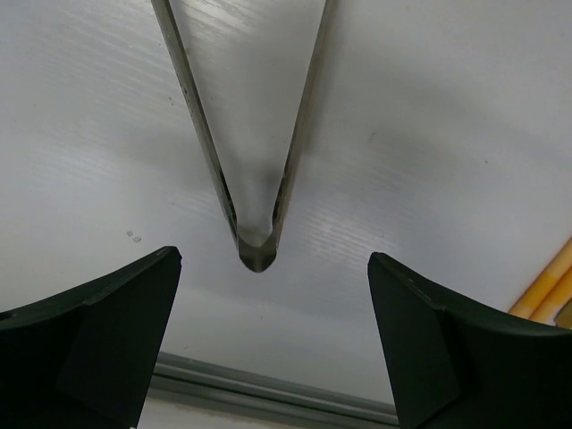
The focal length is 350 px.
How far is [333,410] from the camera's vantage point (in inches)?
10.92

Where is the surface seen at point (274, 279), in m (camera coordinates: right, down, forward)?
(-0.007, 0.038, 0.217)

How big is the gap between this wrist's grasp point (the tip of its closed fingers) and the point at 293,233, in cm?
5.5

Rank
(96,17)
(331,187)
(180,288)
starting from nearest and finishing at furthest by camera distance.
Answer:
(96,17)
(331,187)
(180,288)

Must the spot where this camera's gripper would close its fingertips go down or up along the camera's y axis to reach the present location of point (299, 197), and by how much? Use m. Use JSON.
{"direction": "up", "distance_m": 0.028}

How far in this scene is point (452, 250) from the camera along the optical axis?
21.5 cm

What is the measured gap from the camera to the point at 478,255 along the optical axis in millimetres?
217

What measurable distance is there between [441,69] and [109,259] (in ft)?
0.674

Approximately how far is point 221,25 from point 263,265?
0.410ft

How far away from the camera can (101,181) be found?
0.599ft

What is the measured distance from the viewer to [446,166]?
0.190 meters

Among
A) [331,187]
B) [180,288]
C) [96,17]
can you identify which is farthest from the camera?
[180,288]

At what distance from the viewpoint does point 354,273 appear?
218 mm

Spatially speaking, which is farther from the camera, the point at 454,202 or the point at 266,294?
the point at 266,294

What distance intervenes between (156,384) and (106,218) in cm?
13.2

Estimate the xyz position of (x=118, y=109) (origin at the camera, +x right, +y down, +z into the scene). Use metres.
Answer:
(-0.080, -0.052, 0.167)

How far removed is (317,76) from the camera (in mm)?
166

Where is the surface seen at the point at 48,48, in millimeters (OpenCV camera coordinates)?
(-106, -75, 154)

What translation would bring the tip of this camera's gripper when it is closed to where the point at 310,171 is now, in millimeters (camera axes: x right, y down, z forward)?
(19, -41, 37)

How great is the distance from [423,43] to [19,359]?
0.184m

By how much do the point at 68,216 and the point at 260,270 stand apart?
11.0 cm

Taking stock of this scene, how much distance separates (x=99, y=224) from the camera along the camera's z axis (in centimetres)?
19.3

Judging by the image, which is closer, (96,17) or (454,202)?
(96,17)

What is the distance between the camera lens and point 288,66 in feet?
0.536

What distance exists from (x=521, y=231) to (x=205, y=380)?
0.763ft

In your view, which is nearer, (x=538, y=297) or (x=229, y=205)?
(x=229, y=205)

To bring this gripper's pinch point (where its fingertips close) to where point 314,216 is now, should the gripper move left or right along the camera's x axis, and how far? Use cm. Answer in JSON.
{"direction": "right", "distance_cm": 2.2}
